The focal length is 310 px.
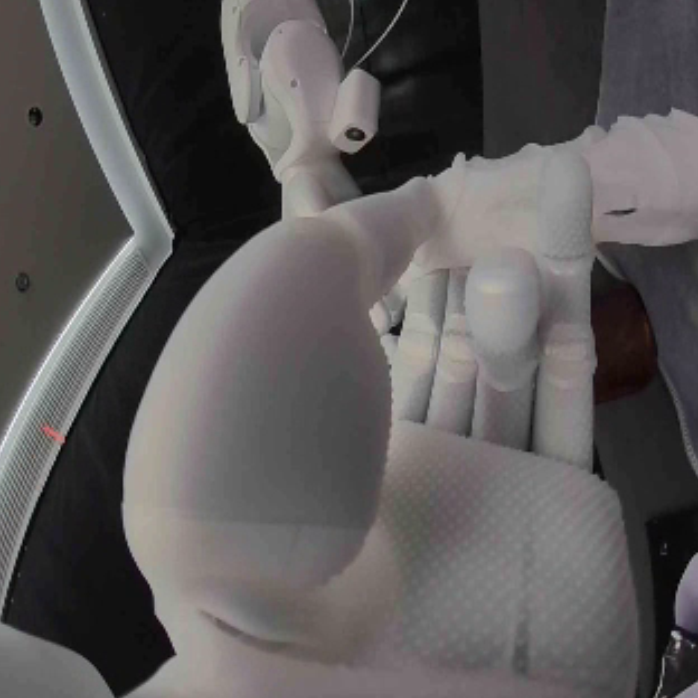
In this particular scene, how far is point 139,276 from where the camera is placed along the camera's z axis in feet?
3.98

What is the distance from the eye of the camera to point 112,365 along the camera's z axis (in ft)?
3.56

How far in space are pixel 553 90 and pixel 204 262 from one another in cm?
136.5

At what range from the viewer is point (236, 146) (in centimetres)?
102.1

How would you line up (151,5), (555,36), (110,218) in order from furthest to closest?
(110,218)
(151,5)
(555,36)

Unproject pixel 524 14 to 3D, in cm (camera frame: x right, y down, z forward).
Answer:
(24.2, -35.2, 25.8)

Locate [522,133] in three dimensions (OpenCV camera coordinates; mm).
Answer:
(279, -266, 380)

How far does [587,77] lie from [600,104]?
0.04 meters

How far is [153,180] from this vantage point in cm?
118.1

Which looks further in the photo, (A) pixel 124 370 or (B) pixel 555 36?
(A) pixel 124 370

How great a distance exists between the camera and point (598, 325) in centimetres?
18.6

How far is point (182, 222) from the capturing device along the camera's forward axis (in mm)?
1354

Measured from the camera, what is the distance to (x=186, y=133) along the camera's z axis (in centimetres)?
100.6

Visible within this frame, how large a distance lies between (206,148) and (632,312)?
1343 millimetres

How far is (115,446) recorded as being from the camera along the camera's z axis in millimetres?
883

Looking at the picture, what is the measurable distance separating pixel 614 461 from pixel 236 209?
1.40 meters

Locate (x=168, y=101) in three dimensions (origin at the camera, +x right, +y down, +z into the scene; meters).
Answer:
(-0.745, -0.756, 0.919)

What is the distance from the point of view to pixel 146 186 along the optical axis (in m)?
1.16

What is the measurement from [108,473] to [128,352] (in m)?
0.44

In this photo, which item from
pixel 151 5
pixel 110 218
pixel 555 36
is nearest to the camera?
pixel 555 36

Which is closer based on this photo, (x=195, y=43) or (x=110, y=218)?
(x=195, y=43)

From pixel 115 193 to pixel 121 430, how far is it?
79.3 cm

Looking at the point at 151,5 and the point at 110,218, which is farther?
the point at 110,218
